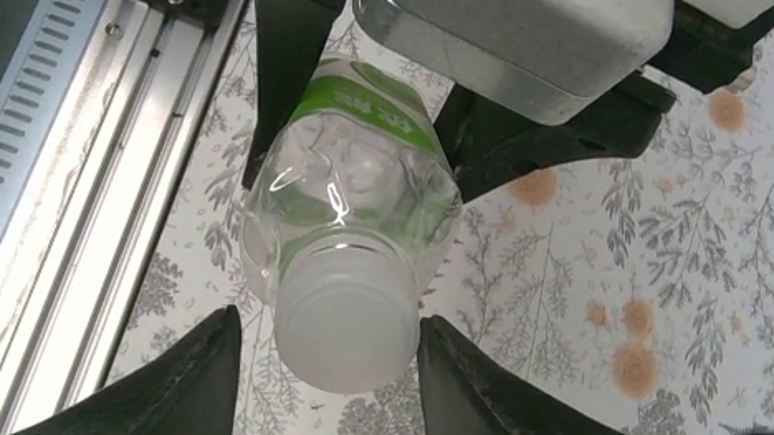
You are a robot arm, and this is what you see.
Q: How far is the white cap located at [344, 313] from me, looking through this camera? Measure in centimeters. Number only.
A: 13.9
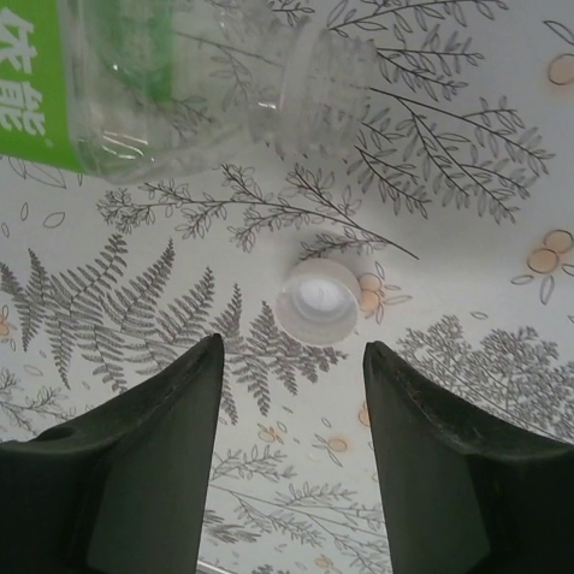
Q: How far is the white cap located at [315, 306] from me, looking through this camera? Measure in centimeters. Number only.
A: 17.5
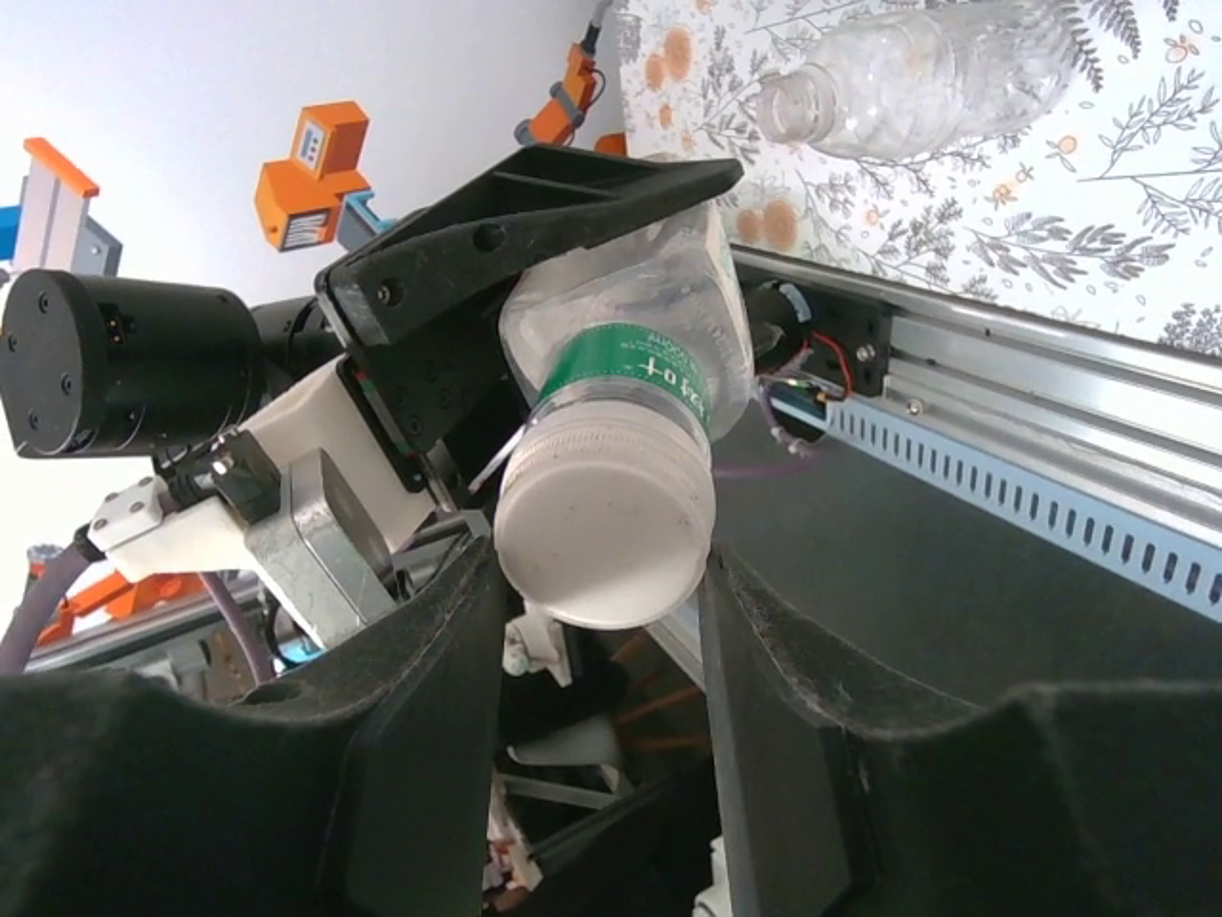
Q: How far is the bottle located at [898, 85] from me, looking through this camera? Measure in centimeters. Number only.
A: 32.1
